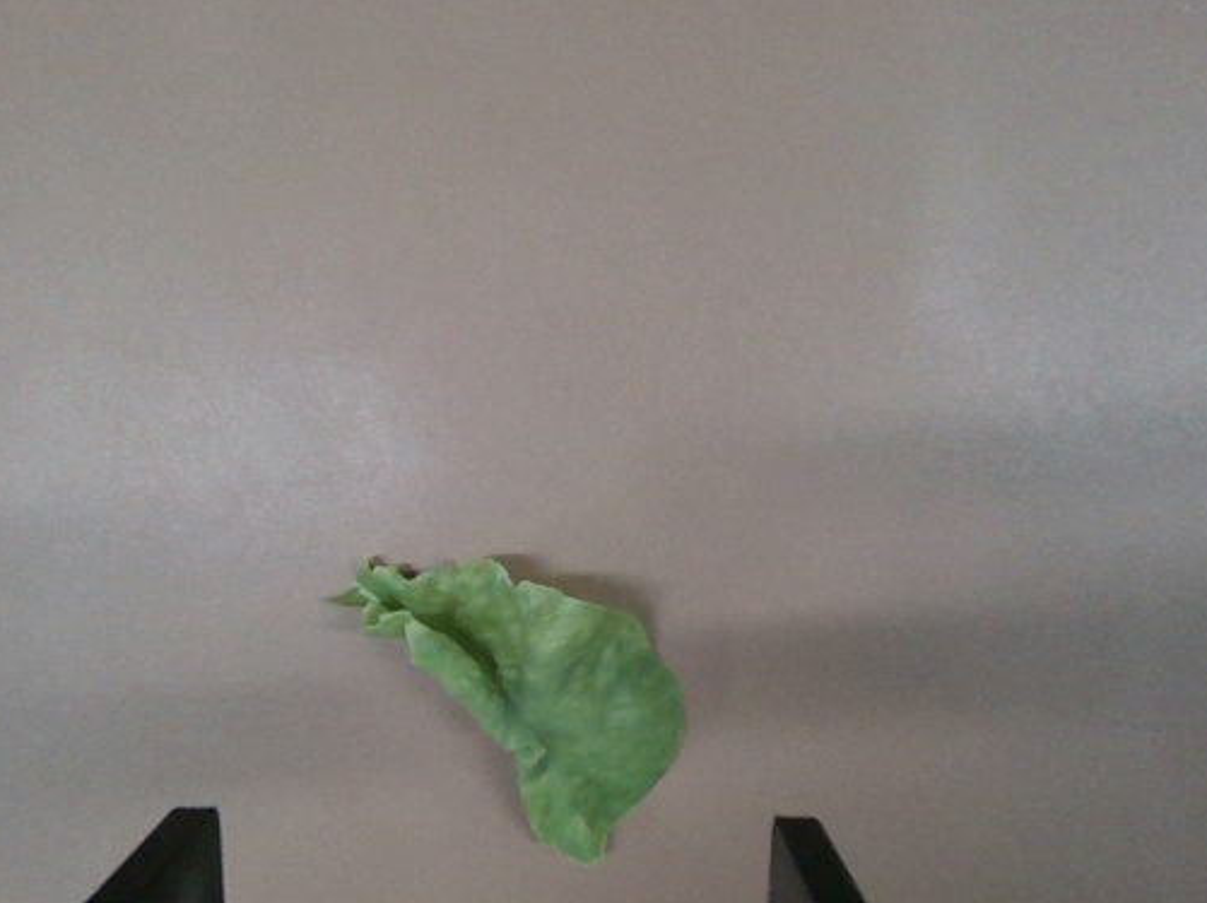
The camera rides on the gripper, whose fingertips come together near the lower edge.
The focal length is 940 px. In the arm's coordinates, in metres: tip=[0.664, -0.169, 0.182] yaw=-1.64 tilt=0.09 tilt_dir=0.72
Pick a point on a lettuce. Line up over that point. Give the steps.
Lettuce: at (540, 689)
Where the gripper would land: (555, 680)
Gap right in the picture ≈ -0.005 m
Gap up in the picture ≈ -0.003 m
Picture right, in the arm's axes = (cos(yaw), sin(yaw)) = (cos(-1.64), sin(-1.64)) = (-0.069, -0.998)
Picture up, in the arm's axes = (-sin(yaw), cos(yaw)) = (0.998, -0.069)
Move = gap right × picture right + gap up × picture up = -0.005 × (-0.069, -0.998) + (-0.003) × (0.998, -0.069) = (-0.003, 0.005) m
Target = tip + move = (0.664, -0.169) + (-0.003, 0.005) = (0.661, -0.164) m
Length of the move = √((-0.003)² + 0.005²) = 0.006 m
Lined up before the move (within 0.02 m)? 0.006 < 0.02, so yes
